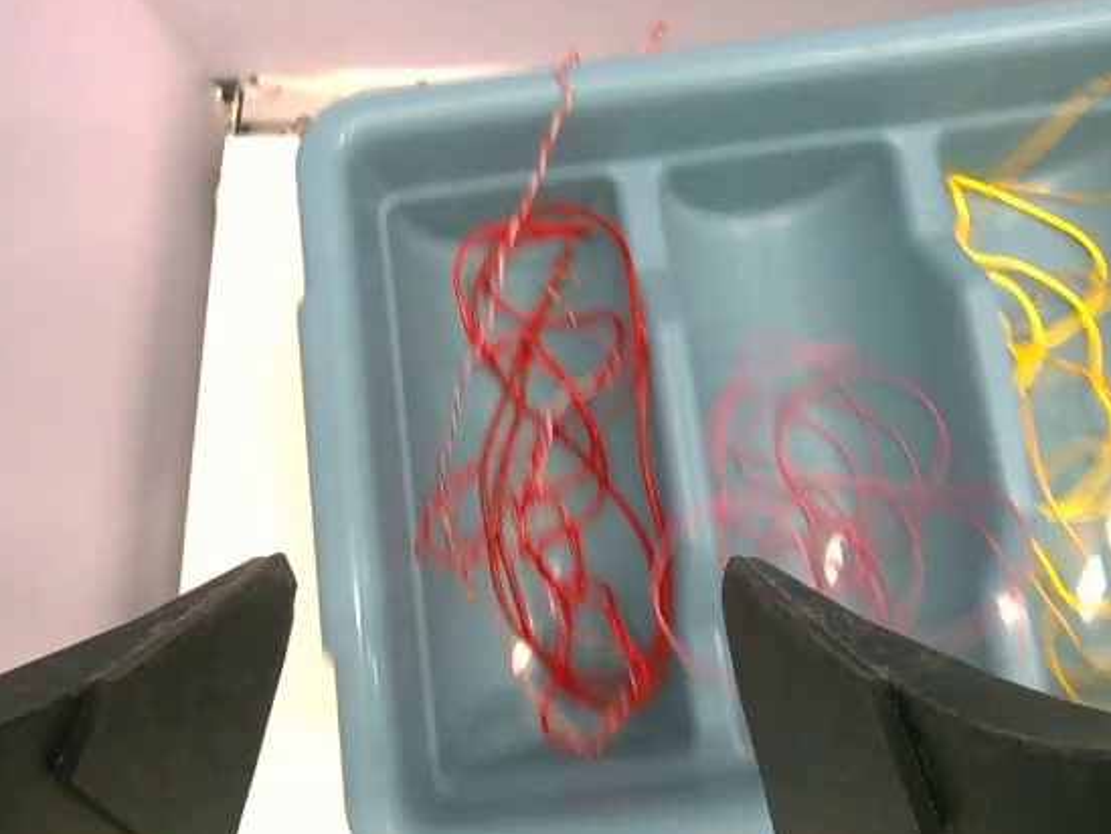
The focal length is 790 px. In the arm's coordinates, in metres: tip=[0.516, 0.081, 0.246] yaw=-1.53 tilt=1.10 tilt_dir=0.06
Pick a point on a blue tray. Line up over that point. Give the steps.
Blue tray: at (767, 175)
Where the gripper would land: (547, 618)
Gap right in the image ≈ 0.096 m
Gap up in the image ≈ 0.178 m
Image right, in the arm's axes = (cos(yaw), sin(yaw)) = (cos(-1.53), sin(-1.53)) = (0.041, -0.999)
Image up, in the arm's axes = (-sin(yaw), cos(yaw)) = (0.999, 0.041)
Move = gap right * image right + gap up * image up = 0.096 * (0.041, -0.999) + 0.178 * (0.999, 0.041) = (0.182, -0.089) m
Goal = tip + move = (0.516, 0.081) + (0.182, -0.089) = (0.698, -0.008) m
Length of the move = sqrt(0.182^2 + (-0.089)^2) = 0.203 m
Lined up before moving (within 0.02 m)? 0.203 >= 0.02, so no
